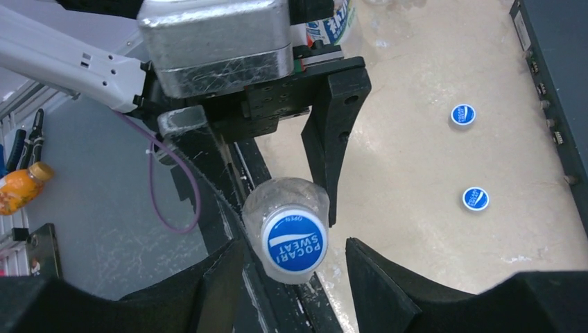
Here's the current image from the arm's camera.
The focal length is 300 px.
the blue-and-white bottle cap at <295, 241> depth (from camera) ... 0.131 metres
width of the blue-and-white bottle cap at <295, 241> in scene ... 0.029 metres
